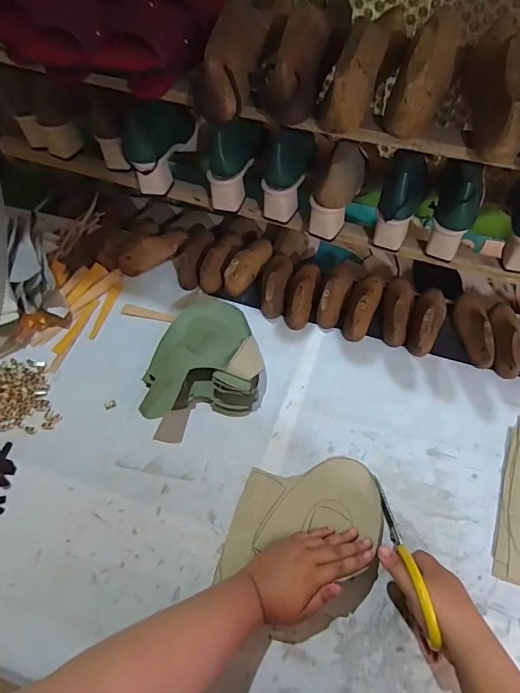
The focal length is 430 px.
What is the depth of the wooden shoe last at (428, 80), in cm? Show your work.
Edge pixels: (450, 7), (400, 137)
Actual span ≈ 17.1 cm
Apparent span = √((450 − 400)² + (137 − 7)²) = 139 px
Distance from the camera = focal length × actual span ÷ apparent span = 430 × 17.1 ÷ 139 = 52.9 cm
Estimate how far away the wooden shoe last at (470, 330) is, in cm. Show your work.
Edge pixels: (463, 293), (484, 369)
Actual span ≈ 13.0 cm
Apparent span = √((484 − 463)² + (369 − 293)²) = 79 px
Distance from the camera = focal length × actual span ÷ apparent span = 430 × 13.0 ÷ 79 = 70.8 cm
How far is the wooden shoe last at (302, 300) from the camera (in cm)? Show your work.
Edge pixels: (308, 262), (292, 329)
Actual span ≈ 12.1 cm
Apparent span = √((308 − 292)² + (329 − 262)²) = 69 px
Distance from the camera = focal length × actual span ÷ apparent span = 430 × 12.1 ÷ 69 = 75.4 cm
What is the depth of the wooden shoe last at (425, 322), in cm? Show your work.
Edge pixels: (434, 288), (418, 356)
Actual span ≈ 11.7 cm
Apparent span = √((434 − 418)² + (356 − 288)²) = 70 px
Distance from the camera = focal length × actual span ÷ apparent span = 430 × 11.7 ÷ 70 = 71.9 cm
